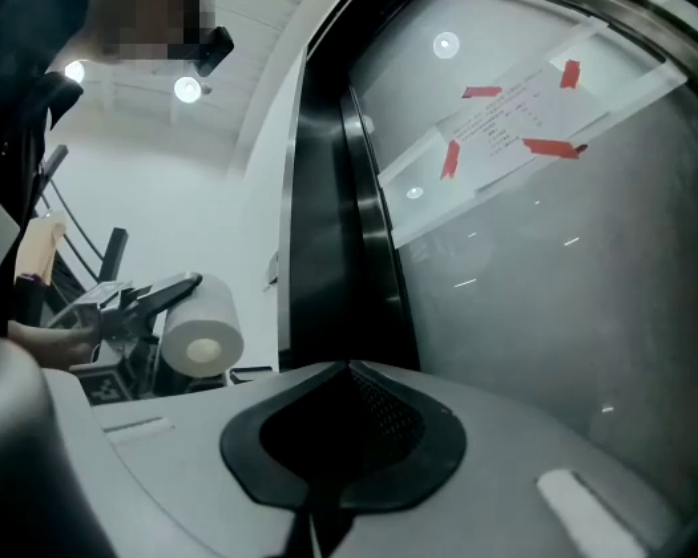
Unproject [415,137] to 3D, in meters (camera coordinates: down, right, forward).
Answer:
(-0.368, 0.176, 0.438)

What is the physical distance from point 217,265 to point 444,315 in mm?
3708

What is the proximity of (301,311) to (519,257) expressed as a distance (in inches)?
15.46

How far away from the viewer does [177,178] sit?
2976 millimetres

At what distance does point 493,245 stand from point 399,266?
208mm

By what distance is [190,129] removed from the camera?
3.27 m

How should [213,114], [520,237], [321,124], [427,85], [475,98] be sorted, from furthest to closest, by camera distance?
[213,114]
[321,124]
[427,85]
[475,98]
[520,237]

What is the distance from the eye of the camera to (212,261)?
3081 millimetres

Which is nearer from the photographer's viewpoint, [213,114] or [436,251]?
[436,251]

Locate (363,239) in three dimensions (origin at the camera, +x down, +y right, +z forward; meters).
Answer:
(-0.109, 0.041, 0.548)

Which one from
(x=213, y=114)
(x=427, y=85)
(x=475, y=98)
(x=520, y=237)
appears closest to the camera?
(x=520, y=237)

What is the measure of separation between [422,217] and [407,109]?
358 millimetres

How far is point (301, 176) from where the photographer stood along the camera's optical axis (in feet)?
1.61

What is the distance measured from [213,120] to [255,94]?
1.64m

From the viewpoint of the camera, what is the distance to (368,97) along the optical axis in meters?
0.62

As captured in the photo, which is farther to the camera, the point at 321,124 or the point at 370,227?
the point at 321,124

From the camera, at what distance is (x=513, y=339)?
0.26 metres

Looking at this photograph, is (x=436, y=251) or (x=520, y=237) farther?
(x=436, y=251)

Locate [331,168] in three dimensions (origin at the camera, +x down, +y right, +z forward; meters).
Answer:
(-0.350, -0.055, 0.575)

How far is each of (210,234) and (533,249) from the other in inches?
162.78

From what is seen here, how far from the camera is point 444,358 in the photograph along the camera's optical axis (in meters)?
0.35

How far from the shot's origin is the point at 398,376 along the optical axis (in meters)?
0.09

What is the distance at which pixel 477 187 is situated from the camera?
0.32 meters
